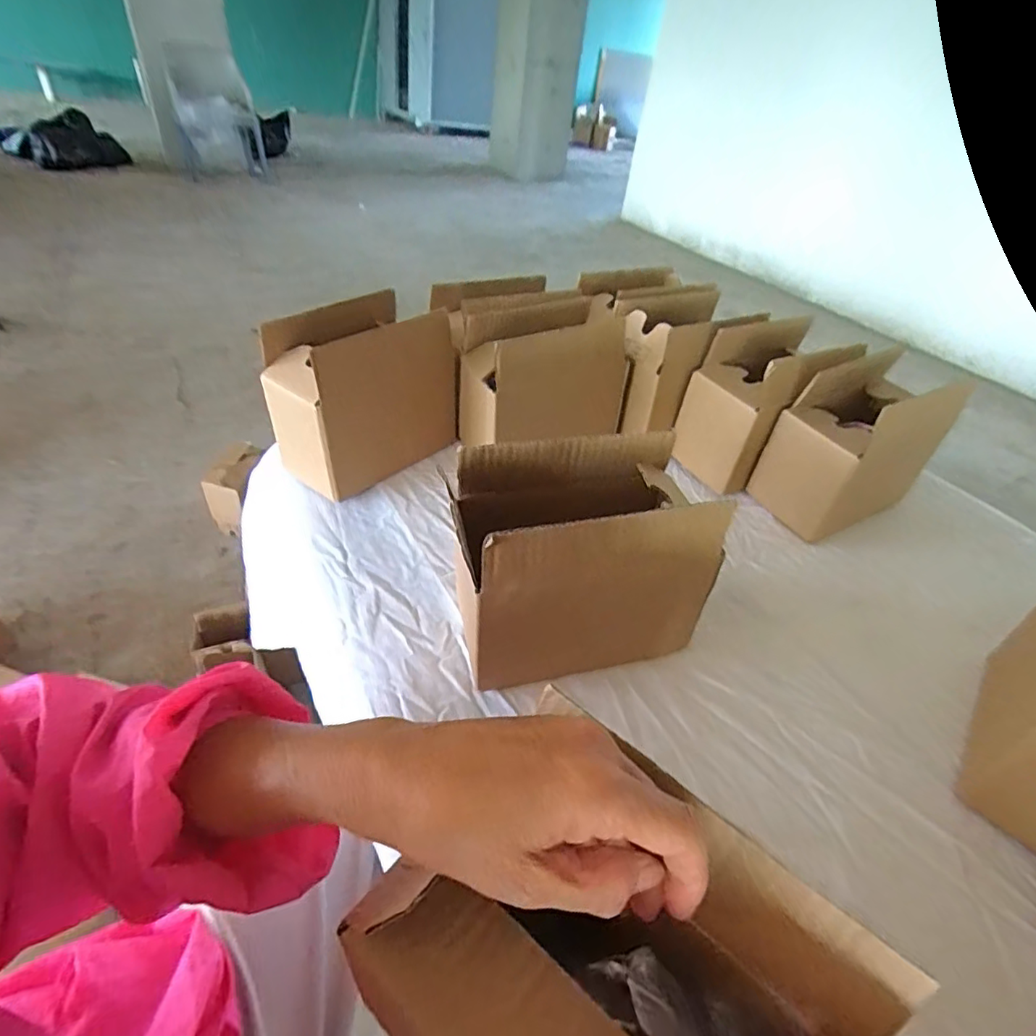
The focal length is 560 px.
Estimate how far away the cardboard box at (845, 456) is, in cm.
60.5
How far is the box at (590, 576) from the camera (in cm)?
42.1
